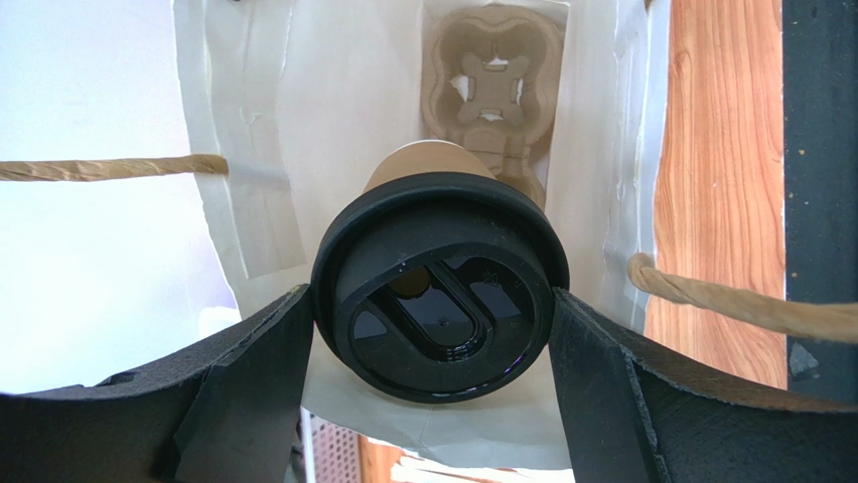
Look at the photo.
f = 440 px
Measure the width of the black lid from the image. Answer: 7.4 cm
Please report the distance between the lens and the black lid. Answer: 12.3 cm
